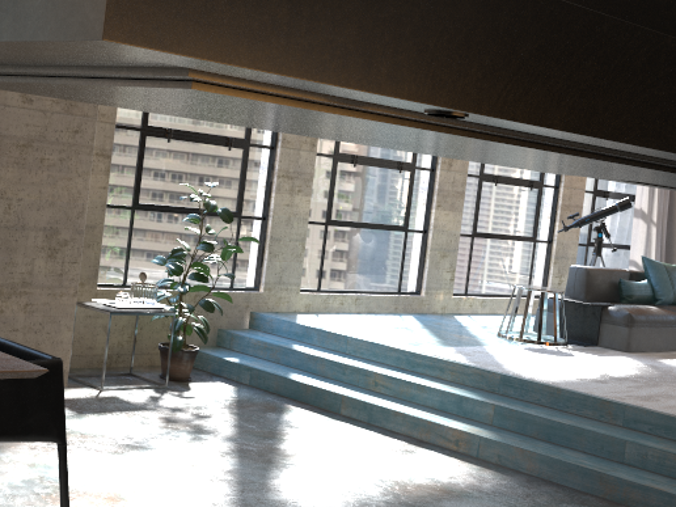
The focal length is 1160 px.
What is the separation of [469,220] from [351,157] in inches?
78.4

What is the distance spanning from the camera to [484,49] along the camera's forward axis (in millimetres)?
774

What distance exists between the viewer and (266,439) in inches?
288

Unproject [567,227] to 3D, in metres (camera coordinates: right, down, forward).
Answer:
(2.48, -0.29, 12.94)

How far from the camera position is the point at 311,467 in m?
6.79

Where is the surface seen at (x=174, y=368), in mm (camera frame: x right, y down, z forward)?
(-1244, 879, 8822)

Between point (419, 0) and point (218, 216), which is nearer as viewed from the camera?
point (419, 0)

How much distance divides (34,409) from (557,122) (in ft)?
14.6

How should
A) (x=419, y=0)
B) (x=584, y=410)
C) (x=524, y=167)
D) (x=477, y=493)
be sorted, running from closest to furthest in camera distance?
(x=419, y=0)
(x=524, y=167)
(x=477, y=493)
(x=584, y=410)

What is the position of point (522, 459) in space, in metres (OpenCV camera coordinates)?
(1.12, 1.27, 7.38)

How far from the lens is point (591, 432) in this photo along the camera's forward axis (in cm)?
746

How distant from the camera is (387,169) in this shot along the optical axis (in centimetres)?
1129

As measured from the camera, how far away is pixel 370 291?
11295 mm

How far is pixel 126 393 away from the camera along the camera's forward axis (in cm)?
813

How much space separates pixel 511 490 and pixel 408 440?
3.64ft

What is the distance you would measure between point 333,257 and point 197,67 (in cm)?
1024

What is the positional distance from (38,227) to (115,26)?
7.45m

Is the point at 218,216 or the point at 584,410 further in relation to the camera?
the point at 218,216

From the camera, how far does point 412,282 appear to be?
464 inches

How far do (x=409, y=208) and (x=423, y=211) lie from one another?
0.24m

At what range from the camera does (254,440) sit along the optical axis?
7.24m

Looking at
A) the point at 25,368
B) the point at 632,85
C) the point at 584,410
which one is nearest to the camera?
the point at 632,85
